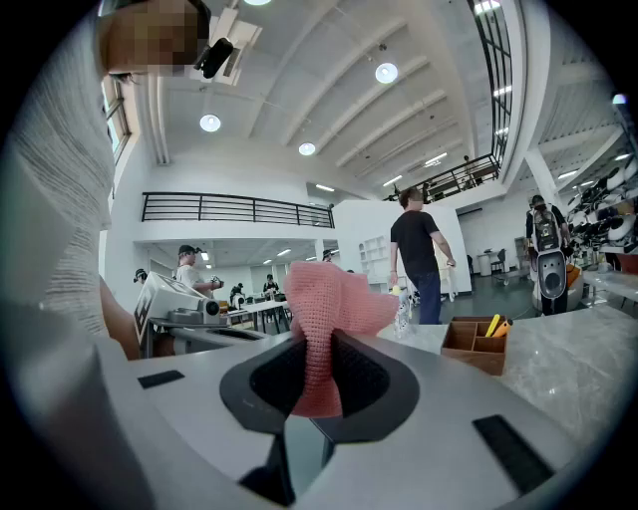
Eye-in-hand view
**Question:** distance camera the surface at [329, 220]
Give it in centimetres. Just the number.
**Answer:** 563.0

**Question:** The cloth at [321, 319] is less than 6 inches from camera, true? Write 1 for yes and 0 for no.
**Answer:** 1

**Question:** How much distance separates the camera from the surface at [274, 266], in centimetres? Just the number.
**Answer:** 594.5

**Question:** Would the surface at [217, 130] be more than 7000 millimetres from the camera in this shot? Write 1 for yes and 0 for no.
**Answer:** 0

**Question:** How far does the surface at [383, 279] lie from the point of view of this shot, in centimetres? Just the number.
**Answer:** 422.0

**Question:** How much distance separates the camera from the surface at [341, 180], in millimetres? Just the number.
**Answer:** 6087

